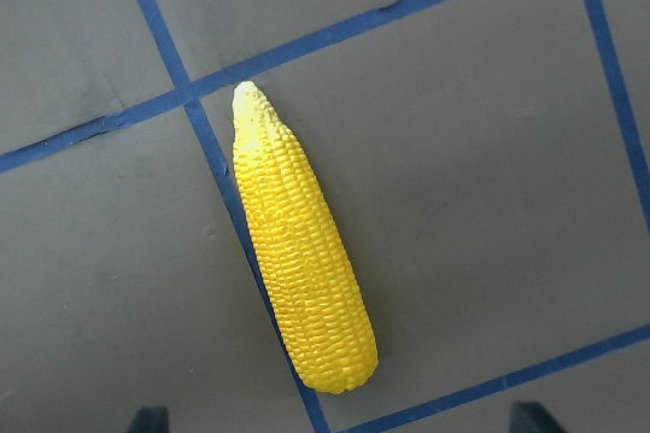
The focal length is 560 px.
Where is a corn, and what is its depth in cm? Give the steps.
Position in the image: (305, 265)
Endpoints: (246, 82), (345, 389)
Size in pixels = √((345 - 246)² + (389 - 82)²) = 323 px
Physical size ≈ 18.0 cm
Distance = focal length · physical size / size in pixels = 560 · 18.0 / 323 = 31.2 cm
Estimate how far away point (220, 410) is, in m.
0.363
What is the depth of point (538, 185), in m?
0.340
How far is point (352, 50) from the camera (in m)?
0.327
